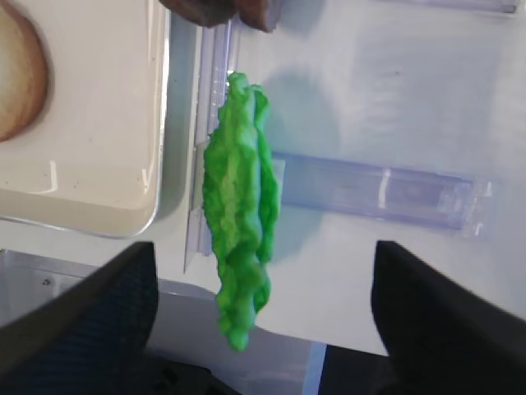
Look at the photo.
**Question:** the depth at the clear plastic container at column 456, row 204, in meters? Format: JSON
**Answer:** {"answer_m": 0.246}

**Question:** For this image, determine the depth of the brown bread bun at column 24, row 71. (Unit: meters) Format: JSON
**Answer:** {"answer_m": 0.241}

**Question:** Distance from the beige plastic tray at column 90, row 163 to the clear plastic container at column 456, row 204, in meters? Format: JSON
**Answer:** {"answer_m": 0.234}

